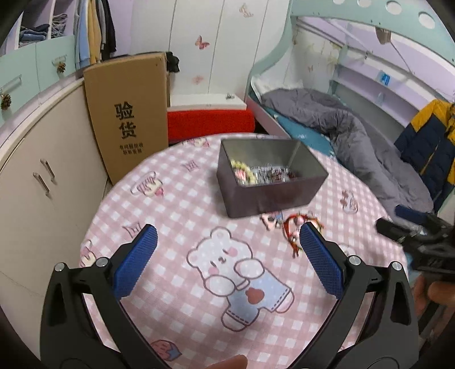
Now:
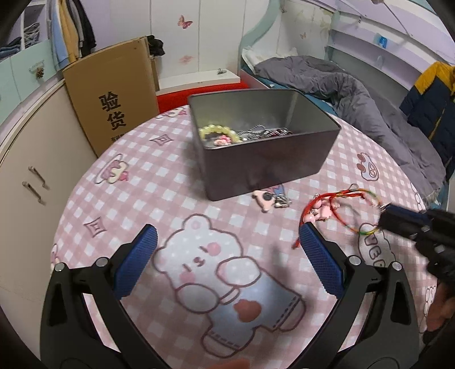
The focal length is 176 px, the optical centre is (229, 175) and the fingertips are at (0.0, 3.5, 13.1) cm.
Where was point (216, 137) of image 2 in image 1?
[236, 171]
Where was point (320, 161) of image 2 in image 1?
[311, 196]
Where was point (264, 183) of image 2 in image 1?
[269, 209]
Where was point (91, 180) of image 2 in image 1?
[127, 190]
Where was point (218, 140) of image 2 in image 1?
[237, 174]
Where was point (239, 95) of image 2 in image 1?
[256, 142]
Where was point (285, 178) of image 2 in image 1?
[284, 207]
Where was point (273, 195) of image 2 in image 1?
[275, 219]
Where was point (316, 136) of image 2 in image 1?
[310, 180]
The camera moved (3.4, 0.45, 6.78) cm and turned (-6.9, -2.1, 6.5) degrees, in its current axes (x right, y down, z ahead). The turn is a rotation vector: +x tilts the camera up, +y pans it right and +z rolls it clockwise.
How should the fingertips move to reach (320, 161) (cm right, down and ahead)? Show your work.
In image 1: (311, 196)
Lens distortion: too large to triangulate
Estimated depth ≈ 18.0 cm
Right of the camera ≈ 10.4 cm
Down from the camera ≈ -1.6 cm
From the fingertips = (right, down, depth) - fingertips = (10.4, -1.6, 18.0) - (0.0, 3.5, 13.1) = (10.4, -5.1, 4.9) cm
Between the fingers? no
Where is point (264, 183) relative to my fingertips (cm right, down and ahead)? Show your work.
In image 1: (269, 209)
Lens distortion: too large to triangulate
Estimated depth ≈ 17.4 cm
Right of the camera = (x - centre x) * depth / focal length = (264 - 229) * 17.4 / 176 = 3.5 cm
Down from the camera = (y - centre y) * depth / focal length = (183 - 175) * 17.4 / 176 = 0.8 cm
From the fingertips = (right, down, depth) - fingertips = (3.5, 0.8, 17.4) - (0.0, 3.5, 13.1) = (3.5, -2.7, 4.3) cm
Between the fingers? no
